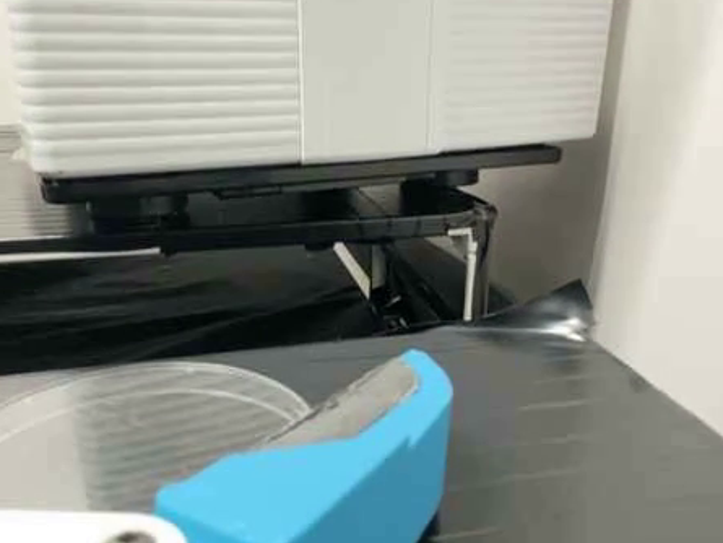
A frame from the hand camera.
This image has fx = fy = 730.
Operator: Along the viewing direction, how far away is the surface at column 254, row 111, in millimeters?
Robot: 355
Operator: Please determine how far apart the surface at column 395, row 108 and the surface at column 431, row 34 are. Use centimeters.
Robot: 4
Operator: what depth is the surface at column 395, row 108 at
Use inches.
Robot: 15
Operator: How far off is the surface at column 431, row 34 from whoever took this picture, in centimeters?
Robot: 37
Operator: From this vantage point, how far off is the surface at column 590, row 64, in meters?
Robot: 0.40
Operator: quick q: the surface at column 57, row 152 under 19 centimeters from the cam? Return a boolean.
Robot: False
